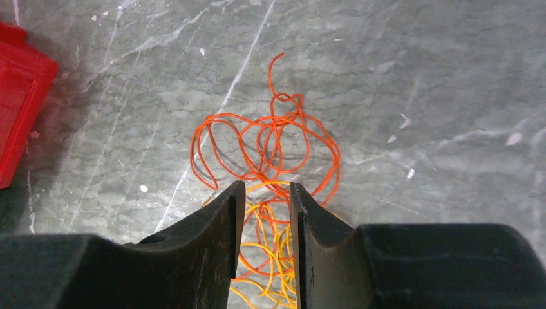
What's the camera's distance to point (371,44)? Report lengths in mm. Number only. 201
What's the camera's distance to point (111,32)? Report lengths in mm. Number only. 223
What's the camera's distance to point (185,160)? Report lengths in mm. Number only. 239
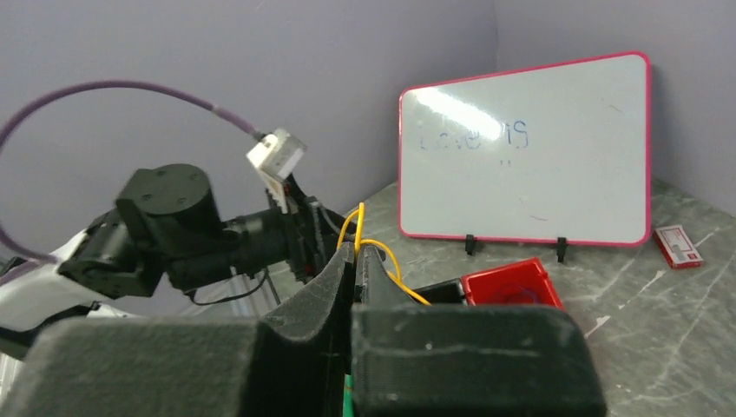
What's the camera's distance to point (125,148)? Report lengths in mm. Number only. 605
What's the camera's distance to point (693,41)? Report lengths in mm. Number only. 519
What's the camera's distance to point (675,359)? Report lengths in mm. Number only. 495
